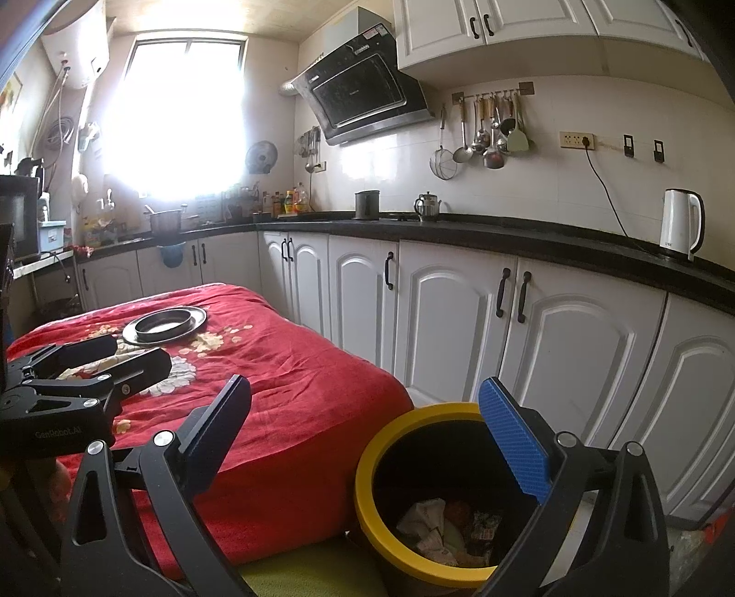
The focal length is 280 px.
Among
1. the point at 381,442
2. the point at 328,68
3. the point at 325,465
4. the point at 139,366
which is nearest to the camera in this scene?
the point at 139,366

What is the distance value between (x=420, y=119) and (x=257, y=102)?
5.441ft

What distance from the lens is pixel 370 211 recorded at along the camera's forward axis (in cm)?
140.9

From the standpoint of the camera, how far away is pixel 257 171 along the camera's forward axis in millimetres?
2091

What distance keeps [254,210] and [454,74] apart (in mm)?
1744

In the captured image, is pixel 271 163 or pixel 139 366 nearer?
pixel 139 366

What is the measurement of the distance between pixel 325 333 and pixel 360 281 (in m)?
0.411

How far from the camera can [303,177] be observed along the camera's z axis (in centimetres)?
221.1

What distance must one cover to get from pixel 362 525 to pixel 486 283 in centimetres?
62.7

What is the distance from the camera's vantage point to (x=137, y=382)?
10.5 cm

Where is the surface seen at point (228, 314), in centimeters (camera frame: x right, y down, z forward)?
(-28.7, 2.6, 54.7)

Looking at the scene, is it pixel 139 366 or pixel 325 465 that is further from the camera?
pixel 325 465

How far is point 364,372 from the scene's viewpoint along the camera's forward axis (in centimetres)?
38.4

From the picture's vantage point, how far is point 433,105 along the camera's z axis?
1164 millimetres

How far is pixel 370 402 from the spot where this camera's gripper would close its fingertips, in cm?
22.3

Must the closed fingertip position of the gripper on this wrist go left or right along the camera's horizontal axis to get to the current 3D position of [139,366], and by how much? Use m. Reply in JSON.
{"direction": "left", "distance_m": 0.119}

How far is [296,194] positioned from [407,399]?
194.1 centimetres

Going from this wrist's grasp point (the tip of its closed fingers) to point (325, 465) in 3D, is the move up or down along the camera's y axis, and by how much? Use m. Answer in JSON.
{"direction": "down", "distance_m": 0.132}

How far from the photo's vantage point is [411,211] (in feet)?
4.895

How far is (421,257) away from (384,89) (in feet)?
3.526

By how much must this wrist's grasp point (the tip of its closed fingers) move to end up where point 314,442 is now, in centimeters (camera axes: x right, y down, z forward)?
(-5.3, 10.8, 13.1)

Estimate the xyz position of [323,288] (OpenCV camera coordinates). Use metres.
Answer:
(-0.193, -0.063, 1.286)

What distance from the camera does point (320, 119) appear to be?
1.697 metres

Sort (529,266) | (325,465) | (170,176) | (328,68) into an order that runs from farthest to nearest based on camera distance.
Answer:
(170,176) > (328,68) > (529,266) > (325,465)

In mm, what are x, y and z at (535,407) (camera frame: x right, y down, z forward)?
(459, 283, 619)

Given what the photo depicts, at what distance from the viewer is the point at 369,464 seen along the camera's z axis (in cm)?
28.0

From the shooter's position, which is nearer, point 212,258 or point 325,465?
point 325,465
